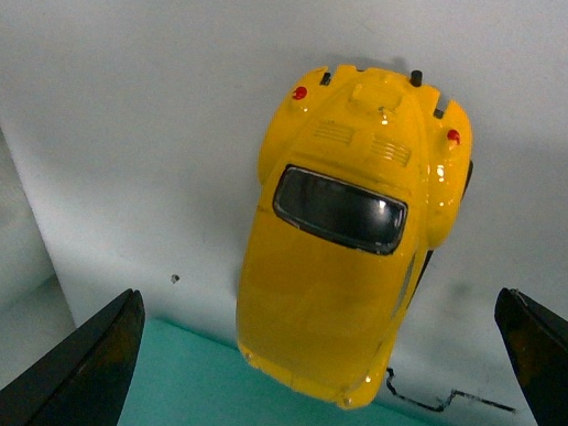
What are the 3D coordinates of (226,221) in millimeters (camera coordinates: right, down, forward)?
(-19, 3, 143)

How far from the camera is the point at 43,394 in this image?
0.066 metres

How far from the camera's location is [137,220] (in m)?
0.161

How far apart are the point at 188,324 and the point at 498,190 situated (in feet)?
0.429

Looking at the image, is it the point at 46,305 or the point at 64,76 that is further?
the point at 46,305

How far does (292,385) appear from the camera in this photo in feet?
0.376

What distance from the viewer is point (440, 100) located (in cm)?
9.7

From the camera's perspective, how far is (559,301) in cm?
11.3

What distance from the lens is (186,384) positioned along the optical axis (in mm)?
165

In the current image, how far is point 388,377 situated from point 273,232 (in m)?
0.088

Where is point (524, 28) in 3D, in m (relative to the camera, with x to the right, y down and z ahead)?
(0.047, -0.036, 0.085)

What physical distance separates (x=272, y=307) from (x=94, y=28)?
9.4 centimetres

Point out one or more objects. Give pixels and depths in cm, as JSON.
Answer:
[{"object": "thin dark squiggle", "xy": [437, 408], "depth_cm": 15.1}]

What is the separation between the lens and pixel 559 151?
3.72 inches

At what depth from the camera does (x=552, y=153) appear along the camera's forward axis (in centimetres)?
9.5

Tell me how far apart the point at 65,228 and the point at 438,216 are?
0.506 feet

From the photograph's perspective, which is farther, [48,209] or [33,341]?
[33,341]

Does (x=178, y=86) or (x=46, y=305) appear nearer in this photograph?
(x=178, y=86)
